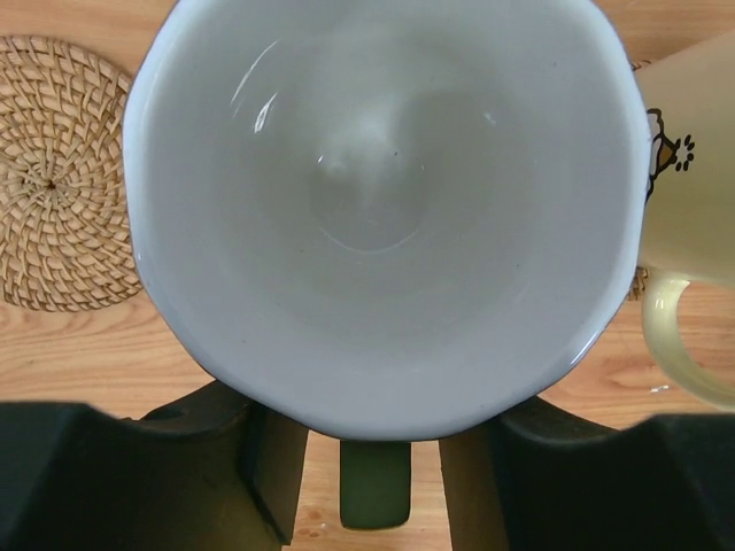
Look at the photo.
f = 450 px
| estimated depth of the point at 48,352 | 195 mm |
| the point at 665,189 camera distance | 122 mm |
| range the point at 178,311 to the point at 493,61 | 73 mm |
